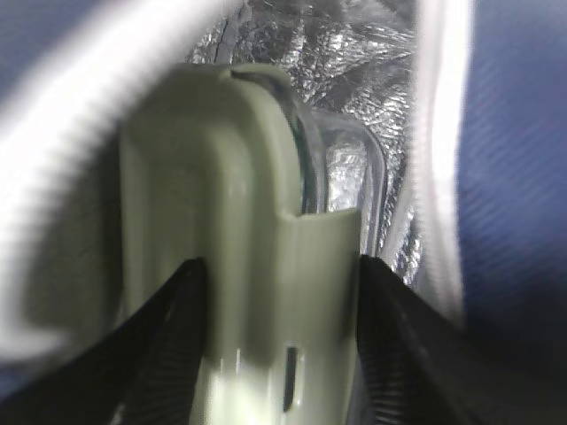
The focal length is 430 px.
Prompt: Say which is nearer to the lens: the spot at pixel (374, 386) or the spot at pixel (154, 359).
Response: spot at pixel (154, 359)

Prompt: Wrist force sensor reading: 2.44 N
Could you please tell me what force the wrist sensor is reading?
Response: 2.44 N

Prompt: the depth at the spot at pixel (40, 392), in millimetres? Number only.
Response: 63

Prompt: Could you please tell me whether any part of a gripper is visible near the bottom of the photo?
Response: Yes, dark gripper fingers are visible there.

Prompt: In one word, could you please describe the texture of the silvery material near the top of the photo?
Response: Crinkled

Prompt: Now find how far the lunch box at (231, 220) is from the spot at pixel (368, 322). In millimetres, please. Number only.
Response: 41

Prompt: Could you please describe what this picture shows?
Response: A pale green container with rounded corners sits beside a clear one, surrounded by blue fabric with white edging and a silvery lining, with dark gripper fingers in front.

